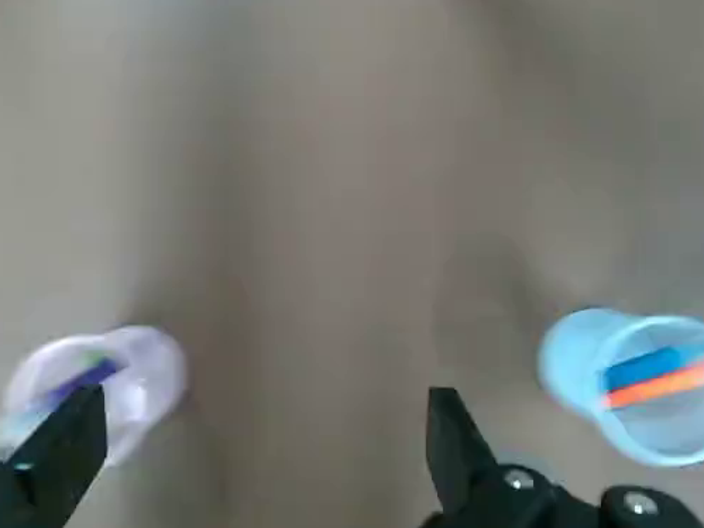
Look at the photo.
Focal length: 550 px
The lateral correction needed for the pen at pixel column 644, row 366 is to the right.
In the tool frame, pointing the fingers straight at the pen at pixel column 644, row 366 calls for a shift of 0.254 meters right and 0.087 meters down.
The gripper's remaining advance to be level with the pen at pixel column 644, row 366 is 0.231 meters.
